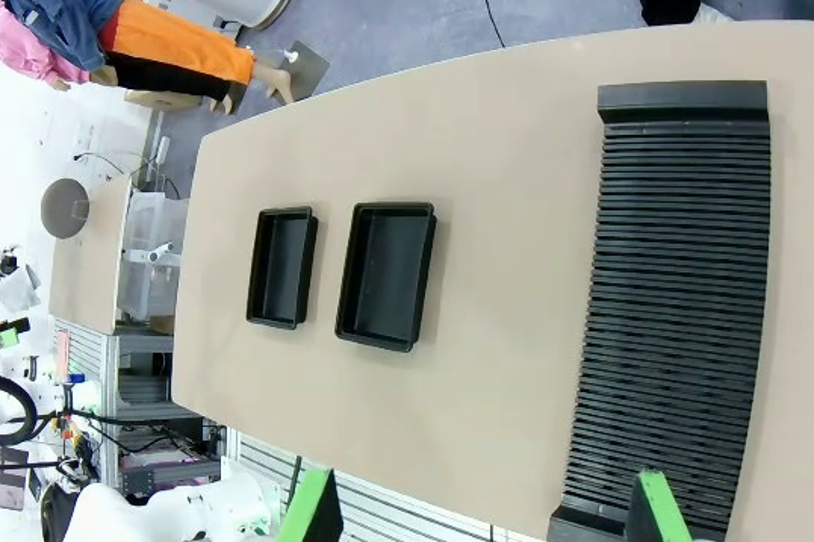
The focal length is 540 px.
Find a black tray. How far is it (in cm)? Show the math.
Location: (391, 236)
Endpoints: (375, 346), (396, 203)
Size in the image = sqrt((396 - 375)^2 + (346 - 203)^2) = 145 px
Actual size ≈ 19.0 cm
Distance = focal length * actual size / size in the image = 540 * 19.0 / 145 = 70.8 cm
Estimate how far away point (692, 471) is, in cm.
48.1
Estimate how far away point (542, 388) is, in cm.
59.8
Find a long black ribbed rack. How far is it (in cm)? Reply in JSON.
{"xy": [674, 335], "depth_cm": 49.8}
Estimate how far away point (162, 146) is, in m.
3.097
